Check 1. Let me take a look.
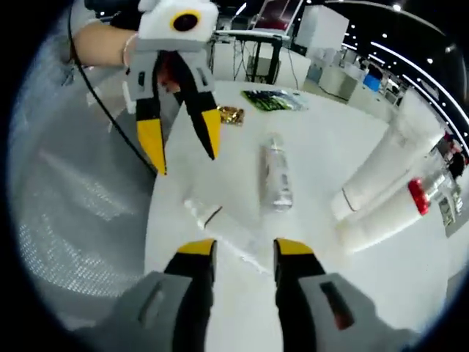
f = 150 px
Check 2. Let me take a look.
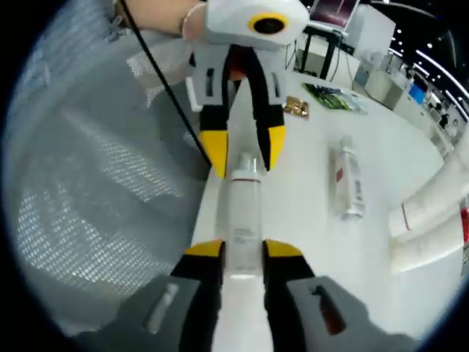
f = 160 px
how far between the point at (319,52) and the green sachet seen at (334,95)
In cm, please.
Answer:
160.7 centimetres
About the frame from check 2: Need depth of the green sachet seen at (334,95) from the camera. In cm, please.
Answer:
29.6 centimetres
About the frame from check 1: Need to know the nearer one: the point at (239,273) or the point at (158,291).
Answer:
the point at (158,291)
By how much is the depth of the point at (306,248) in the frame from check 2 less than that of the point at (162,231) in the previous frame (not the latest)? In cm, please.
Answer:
10.7 centimetres
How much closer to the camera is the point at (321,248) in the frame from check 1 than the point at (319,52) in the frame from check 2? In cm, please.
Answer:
92.3 centimetres
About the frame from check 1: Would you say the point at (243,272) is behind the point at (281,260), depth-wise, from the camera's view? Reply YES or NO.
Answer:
YES
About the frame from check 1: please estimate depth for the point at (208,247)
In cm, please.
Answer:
9.2 centimetres
